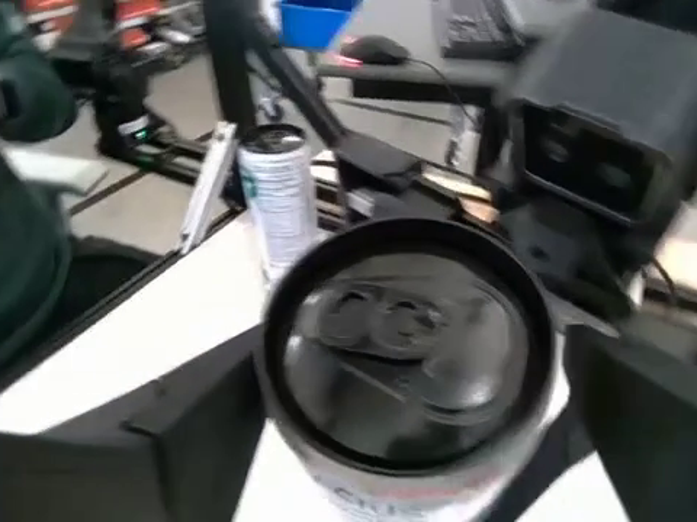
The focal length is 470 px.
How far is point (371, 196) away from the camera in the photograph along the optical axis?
0.653ft

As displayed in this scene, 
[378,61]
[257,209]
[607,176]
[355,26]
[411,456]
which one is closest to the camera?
[411,456]

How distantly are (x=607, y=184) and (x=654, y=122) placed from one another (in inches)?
0.91

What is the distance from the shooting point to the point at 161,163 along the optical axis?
662 millimetres

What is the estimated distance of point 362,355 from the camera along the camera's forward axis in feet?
0.318

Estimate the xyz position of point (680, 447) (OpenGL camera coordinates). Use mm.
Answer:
(52, -29, -69)

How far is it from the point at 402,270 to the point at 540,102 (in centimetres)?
7.0

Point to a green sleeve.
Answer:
(38, 87)

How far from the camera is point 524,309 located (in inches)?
3.86

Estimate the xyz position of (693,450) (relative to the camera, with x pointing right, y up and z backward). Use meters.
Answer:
(0.052, -0.029, -0.066)

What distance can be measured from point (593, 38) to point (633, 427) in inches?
4.53

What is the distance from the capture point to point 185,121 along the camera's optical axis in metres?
2.778

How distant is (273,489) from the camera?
322mm

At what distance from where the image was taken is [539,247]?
16.7 cm

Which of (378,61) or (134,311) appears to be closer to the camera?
(134,311)

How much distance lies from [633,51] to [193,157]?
2.044ft

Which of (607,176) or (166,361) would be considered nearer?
(607,176)

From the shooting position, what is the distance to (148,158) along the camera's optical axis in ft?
2.195
